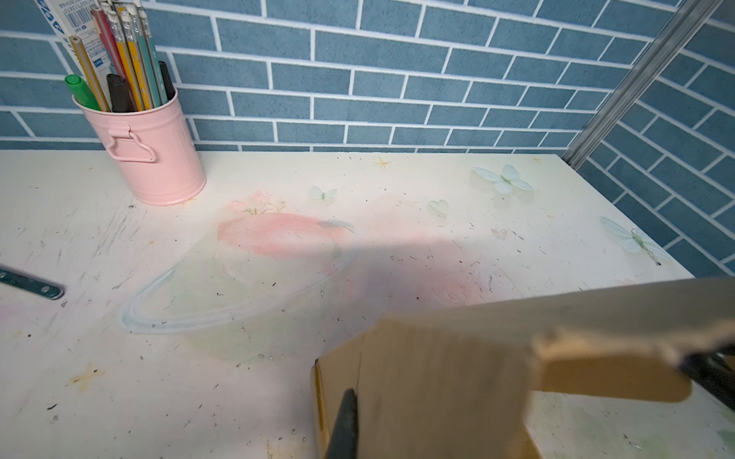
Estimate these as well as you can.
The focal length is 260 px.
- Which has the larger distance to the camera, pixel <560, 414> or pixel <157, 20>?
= pixel <157, 20>
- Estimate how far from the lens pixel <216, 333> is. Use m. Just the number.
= 0.265
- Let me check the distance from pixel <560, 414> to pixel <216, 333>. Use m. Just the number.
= 0.365
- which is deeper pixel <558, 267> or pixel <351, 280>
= pixel <558, 267>
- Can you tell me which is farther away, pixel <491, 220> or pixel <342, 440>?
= pixel <491, 220>
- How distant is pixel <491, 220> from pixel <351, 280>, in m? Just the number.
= 0.277
